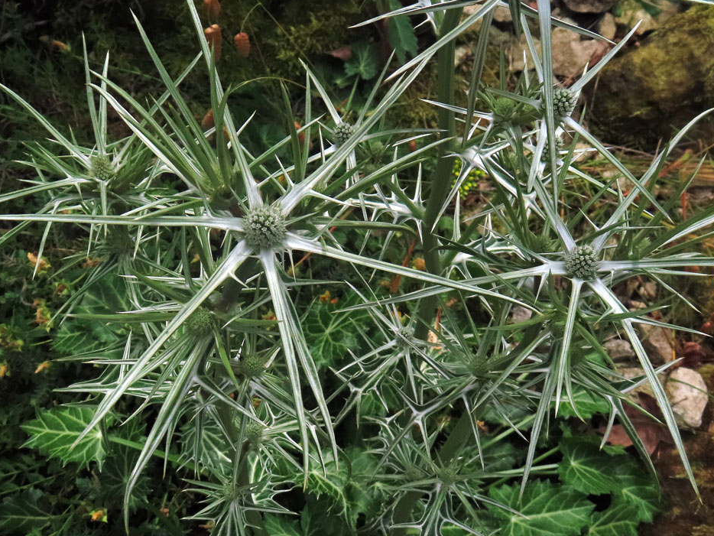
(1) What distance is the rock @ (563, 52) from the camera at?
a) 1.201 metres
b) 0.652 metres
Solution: b
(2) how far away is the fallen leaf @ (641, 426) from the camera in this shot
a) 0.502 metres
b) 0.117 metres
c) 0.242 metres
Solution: a
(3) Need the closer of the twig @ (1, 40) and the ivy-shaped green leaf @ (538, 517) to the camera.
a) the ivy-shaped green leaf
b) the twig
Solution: a
